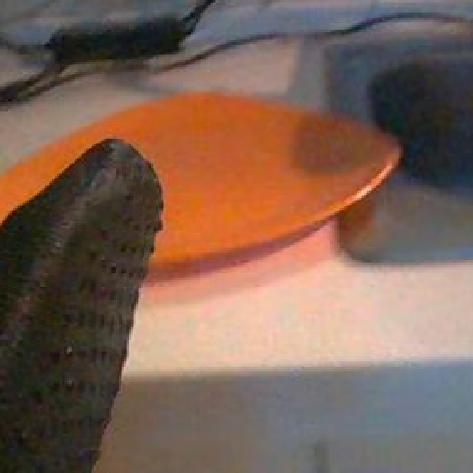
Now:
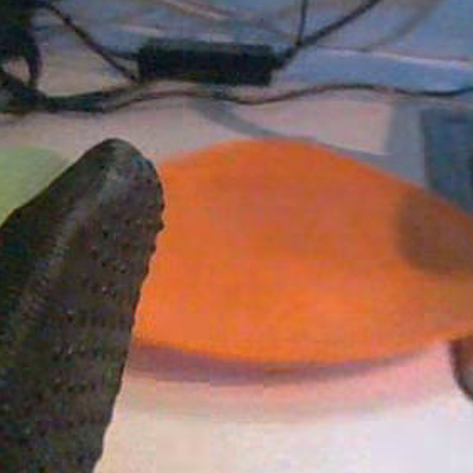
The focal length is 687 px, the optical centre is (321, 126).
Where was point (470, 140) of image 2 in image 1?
[370, 66]
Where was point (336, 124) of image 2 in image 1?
[243, 73]
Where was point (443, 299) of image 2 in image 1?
[332, 189]
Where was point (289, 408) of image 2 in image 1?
[200, 292]
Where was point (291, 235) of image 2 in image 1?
[200, 167]
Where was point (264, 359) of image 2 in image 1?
[174, 258]
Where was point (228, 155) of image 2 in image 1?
[140, 112]
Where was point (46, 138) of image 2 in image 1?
out of view
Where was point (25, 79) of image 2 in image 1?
out of view
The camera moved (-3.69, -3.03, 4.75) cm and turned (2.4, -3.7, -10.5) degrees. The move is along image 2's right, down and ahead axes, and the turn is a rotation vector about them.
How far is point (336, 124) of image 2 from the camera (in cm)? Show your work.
Same point in image 1: (243, 73)
Lens distortion: small
Corrected for the turn = (243, 73) rotated by (-2.4, 3.7, 10.5) degrees = (296, 93)
Shift in x = 296 − 336 = -40 px
Pixels from centre = 296 − 321 = -25 px
Depth = (focal length × move right − pixels from centre × move ahead) / shift = (687 × (-3.69) − (-25) × 4.75) / (-40) = (-2535.03 − (-118.75)) / (-40) = -2416.28 / (-40) = 60.4 cm
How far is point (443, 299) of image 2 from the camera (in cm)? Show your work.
Same point in image 1: (332, 189)
Lens distortion: small
Corrected for the turn = (332, 189) rotated by (-2.4, 3.7, 10.5) degrees = (362, 223)
Shift in x = 362 − 443 = -81 px
Pixels from centre = 362 − 321 = 41 px
Depth = (focal length × move right − pixels from centre × move ahead) / shift = (687 × (-3.69) − 41 × 4.75) / (-81) = (-2535.03 − 194.75) / (-81) = -2729.78 / (-81) = 33.7 cm
